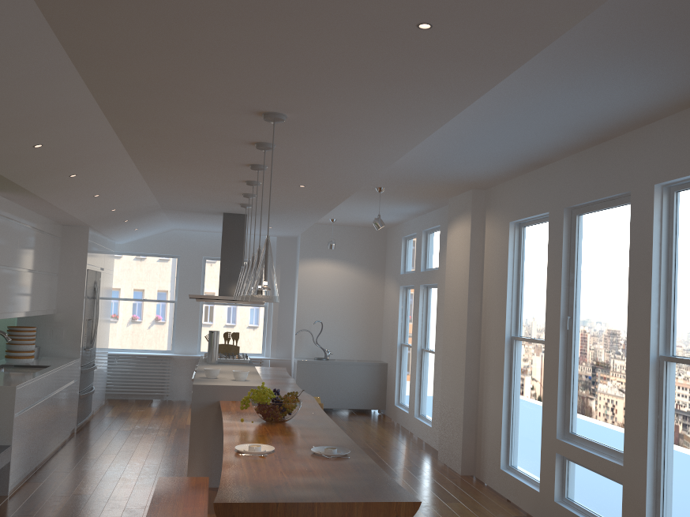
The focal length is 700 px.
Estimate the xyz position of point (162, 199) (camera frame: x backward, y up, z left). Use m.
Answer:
(-7.19, 0.60, 1.87)

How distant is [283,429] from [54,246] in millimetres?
4099

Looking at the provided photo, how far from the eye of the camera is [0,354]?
23.4ft

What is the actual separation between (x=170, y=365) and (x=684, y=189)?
8.01 m

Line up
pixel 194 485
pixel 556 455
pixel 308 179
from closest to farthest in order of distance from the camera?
pixel 194 485
pixel 556 455
pixel 308 179

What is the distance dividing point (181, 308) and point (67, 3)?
8.36m

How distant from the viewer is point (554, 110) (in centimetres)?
397

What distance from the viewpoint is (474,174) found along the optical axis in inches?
236

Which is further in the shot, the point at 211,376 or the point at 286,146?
the point at 211,376

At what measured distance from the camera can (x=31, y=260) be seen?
258 inches

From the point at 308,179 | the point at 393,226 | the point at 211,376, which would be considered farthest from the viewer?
the point at 393,226

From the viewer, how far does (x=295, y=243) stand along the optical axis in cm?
1076

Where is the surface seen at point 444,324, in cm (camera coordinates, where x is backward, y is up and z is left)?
(-728, -68, -103)

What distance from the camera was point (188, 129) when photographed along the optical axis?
4.14 m

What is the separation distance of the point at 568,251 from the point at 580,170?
0.60 meters

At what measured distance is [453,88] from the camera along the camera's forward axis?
311cm

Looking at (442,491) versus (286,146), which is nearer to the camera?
(286,146)

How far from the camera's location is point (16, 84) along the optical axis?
3.09 meters

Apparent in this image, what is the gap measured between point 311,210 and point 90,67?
14.6 ft

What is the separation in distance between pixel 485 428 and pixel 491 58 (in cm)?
434

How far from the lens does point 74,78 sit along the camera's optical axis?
127 inches

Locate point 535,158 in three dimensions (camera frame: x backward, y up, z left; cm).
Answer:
(-523, 75, -143)

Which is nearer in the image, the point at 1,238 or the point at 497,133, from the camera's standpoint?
the point at 497,133
